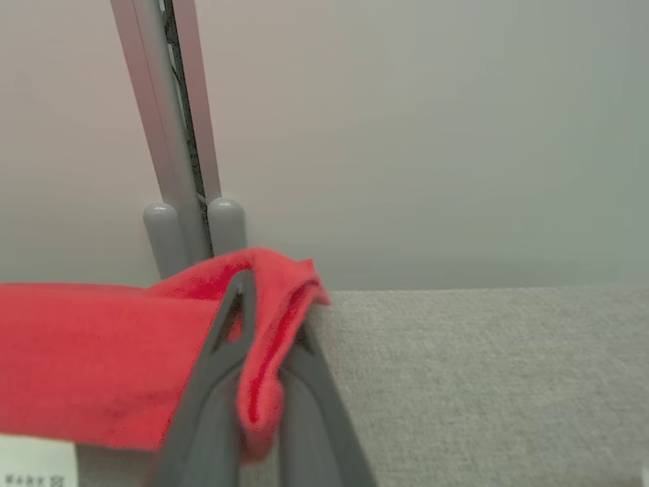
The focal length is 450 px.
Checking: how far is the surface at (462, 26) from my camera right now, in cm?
About 38.7 centimeters
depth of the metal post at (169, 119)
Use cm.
About 42.3 centimeters
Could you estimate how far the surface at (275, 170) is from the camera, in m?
About 0.464 meters
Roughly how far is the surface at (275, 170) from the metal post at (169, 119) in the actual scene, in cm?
About 11.6 centimeters
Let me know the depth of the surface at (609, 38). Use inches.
About 15.7 inches
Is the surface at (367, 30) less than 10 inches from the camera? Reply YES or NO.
NO
